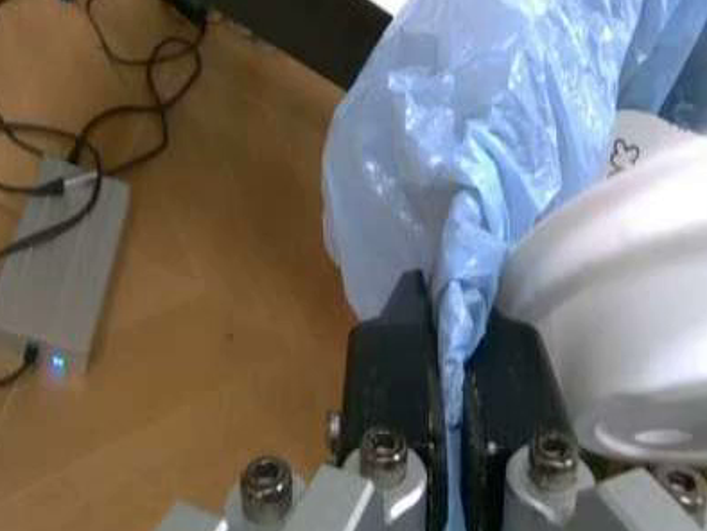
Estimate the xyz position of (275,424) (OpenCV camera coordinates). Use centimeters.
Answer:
(-12.9, 20.2, 98.4)

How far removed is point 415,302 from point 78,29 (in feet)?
4.17

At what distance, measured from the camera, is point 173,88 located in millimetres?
1223

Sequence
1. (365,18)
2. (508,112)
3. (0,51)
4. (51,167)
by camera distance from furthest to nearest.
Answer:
(0,51), (51,167), (365,18), (508,112)

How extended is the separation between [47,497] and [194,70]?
2.361 feet

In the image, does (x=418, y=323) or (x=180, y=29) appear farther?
(x=180, y=29)

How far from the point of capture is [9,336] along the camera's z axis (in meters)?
0.86

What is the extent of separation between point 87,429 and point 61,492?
0.250ft

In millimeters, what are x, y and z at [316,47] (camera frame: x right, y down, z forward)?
(-14, -64, 234)

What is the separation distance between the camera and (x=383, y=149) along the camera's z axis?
11.3cm

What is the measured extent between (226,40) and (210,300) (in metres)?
0.52

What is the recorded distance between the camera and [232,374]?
99.5cm

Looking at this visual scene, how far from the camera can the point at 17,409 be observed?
2.783 feet

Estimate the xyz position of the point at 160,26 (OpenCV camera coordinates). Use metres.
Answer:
(-0.407, -0.381, 1.288)

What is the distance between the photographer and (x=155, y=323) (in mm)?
984

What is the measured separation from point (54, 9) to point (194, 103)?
29.2cm

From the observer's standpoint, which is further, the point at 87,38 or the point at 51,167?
the point at 87,38

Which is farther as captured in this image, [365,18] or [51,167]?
[51,167]

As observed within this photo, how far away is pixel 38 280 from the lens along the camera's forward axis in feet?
2.96

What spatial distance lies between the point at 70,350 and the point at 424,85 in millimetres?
888

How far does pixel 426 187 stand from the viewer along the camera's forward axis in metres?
0.10

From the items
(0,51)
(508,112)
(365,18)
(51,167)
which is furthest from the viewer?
(0,51)

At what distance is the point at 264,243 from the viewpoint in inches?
44.92
